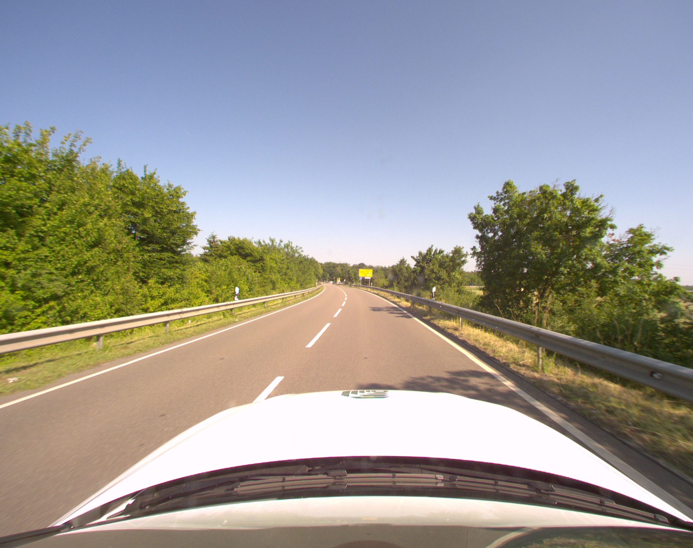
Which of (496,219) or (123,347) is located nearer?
(123,347)

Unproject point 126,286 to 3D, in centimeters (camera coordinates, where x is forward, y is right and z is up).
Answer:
(1034, -755, -44)

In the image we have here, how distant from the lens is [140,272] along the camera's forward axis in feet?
37.6

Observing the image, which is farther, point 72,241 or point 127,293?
point 127,293

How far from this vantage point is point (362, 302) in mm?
20893

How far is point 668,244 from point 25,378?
560 inches

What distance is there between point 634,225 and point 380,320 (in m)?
8.10

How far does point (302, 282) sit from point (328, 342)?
103ft

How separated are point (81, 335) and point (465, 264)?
78.4 ft

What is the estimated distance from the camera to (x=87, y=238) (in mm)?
8744

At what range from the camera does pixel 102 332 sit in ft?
20.9

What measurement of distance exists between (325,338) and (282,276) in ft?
88.8

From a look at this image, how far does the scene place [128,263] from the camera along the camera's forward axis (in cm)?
1067

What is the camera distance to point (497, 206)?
38.0ft

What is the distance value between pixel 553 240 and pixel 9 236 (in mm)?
14793

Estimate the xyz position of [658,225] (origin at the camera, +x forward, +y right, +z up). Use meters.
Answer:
(7.66, 8.83, 1.33)

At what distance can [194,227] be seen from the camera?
1405cm

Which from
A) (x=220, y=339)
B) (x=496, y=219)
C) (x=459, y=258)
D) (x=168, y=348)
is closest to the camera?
(x=168, y=348)

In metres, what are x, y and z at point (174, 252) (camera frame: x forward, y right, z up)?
(14.18, -8.16, 0.99)

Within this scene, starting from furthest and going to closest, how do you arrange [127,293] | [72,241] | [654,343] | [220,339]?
1. [127,293]
2. [72,241]
3. [220,339]
4. [654,343]

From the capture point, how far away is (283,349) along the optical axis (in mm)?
6626

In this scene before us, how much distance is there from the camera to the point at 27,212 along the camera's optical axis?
861cm

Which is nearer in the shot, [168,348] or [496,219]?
[168,348]
